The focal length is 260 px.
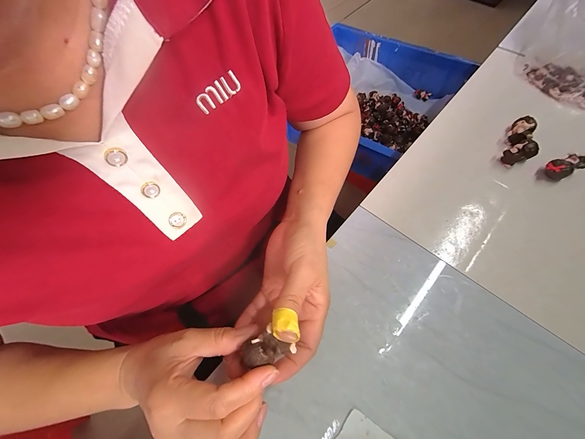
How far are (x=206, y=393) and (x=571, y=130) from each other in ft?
1.90

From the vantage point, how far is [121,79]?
139mm

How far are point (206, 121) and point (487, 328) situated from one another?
0.32m

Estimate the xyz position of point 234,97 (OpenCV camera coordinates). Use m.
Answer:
(-0.042, -0.087, 0.184)

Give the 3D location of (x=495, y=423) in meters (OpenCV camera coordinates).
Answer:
(0.174, 0.174, 0.219)

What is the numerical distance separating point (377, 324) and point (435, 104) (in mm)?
763

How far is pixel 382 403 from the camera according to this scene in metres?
0.23

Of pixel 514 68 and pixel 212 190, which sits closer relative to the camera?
pixel 212 190

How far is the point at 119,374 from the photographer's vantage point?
0.22 meters

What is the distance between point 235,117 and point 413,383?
277 mm

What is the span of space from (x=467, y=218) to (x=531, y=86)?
24.9cm

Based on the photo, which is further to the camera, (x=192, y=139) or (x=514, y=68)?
(x=514, y=68)

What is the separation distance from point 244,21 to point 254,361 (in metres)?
0.23

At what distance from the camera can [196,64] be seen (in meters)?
0.17

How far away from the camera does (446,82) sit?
71.8 centimetres

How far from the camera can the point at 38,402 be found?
0.698 feet

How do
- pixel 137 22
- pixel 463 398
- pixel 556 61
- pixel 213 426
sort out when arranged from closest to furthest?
pixel 137 22 → pixel 213 426 → pixel 463 398 → pixel 556 61

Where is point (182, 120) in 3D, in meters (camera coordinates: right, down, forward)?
(-0.077, -0.069, 0.180)

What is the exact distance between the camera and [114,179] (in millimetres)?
175

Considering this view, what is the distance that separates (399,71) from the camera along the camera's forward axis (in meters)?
0.78

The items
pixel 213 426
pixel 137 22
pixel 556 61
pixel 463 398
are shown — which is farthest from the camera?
pixel 556 61

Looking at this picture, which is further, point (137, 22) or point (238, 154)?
point (238, 154)

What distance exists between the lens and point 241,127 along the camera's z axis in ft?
0.63
